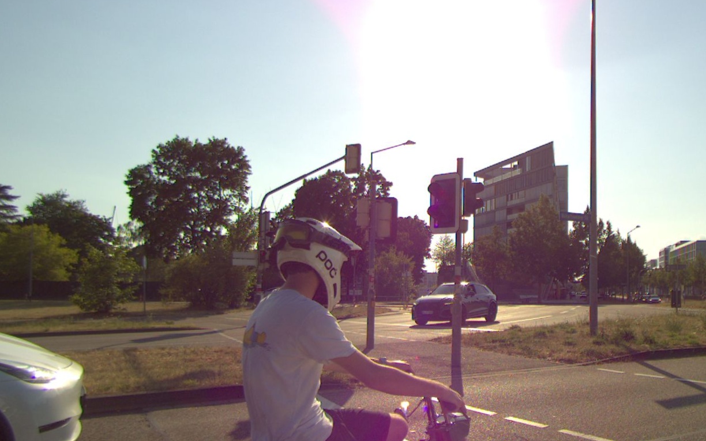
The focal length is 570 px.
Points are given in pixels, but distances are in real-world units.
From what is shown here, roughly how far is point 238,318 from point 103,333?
55.8 ft

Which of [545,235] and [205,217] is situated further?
[205,217]

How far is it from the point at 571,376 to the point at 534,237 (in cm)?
6416

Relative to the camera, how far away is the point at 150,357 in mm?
9473

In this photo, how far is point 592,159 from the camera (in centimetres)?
1384

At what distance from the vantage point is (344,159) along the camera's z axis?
19864mm

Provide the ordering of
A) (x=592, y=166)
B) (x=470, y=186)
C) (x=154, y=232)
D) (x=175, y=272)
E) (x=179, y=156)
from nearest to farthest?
1. (x=470, y=186)
2. (x=592, y=166)
3. (x=175, y=272)
4. (x=179, y=156)
5. (x=154, y=232)

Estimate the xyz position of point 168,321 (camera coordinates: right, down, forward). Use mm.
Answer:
(-6701, 3594, 21686)

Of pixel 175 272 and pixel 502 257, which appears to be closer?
pixel 175 272

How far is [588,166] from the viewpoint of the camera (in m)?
13.8

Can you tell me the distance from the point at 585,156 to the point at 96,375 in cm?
1156

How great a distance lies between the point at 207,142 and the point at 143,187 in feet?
30.9

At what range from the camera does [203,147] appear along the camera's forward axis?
237ft

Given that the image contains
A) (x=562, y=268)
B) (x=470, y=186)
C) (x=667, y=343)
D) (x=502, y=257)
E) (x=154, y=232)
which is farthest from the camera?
(x=154, y=232)

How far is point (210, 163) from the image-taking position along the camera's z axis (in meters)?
72.7

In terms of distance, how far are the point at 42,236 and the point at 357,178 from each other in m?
38.0

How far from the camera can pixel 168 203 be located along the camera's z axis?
78.0 meters

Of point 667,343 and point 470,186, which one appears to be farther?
point 667,343

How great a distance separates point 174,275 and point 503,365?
25.5 m

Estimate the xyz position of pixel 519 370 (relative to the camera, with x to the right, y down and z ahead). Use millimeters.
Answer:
(2563, 2212, 8371)

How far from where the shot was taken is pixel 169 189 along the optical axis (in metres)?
75.0

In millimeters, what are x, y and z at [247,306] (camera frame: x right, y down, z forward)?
(-392, 315, 2200)

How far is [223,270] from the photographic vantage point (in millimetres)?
33623
